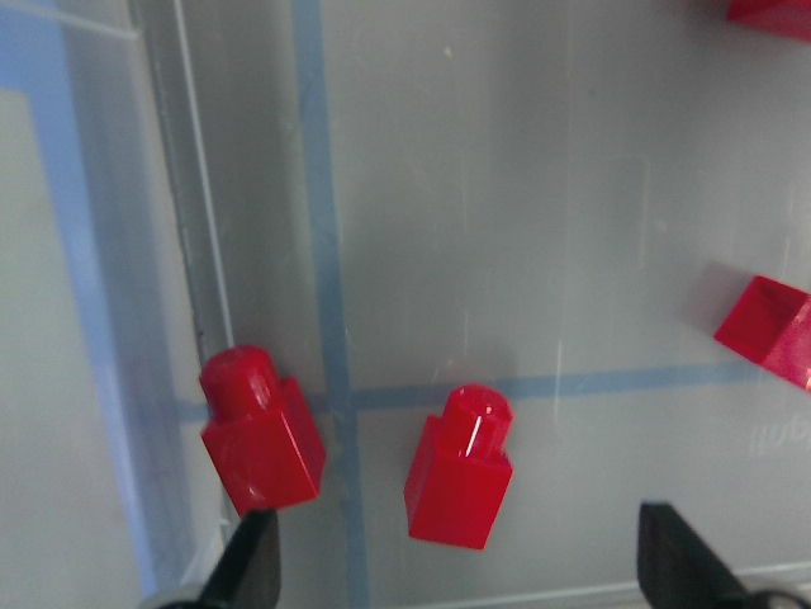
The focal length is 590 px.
> Is the red block at (460, 475) within 30 mm of the gripper's line of approach? (yes/no)
Yes
> How far must you still advance to be level with the red block at (460, 475), in millimetres?
53 mm
